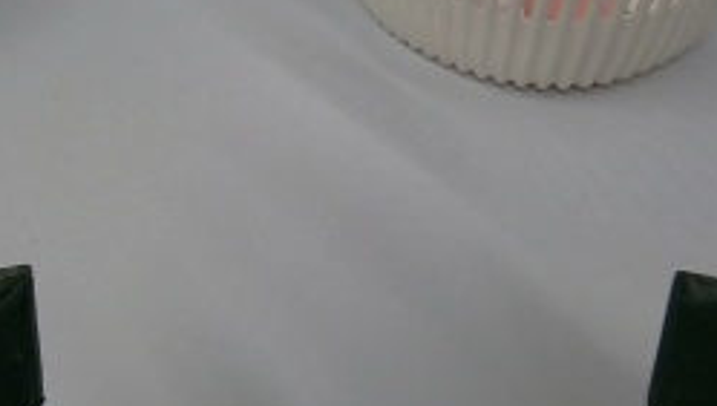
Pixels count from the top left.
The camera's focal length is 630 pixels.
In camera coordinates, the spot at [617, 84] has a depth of 24.0 centimeters.
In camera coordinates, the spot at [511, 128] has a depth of 22.7 centimeters.
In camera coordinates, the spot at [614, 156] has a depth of 21.8 centimeters.
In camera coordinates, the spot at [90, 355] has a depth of 17.0 centimeters.
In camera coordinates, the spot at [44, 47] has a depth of 26.5 centimeters.
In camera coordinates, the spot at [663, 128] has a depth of 22.6 centimeters.
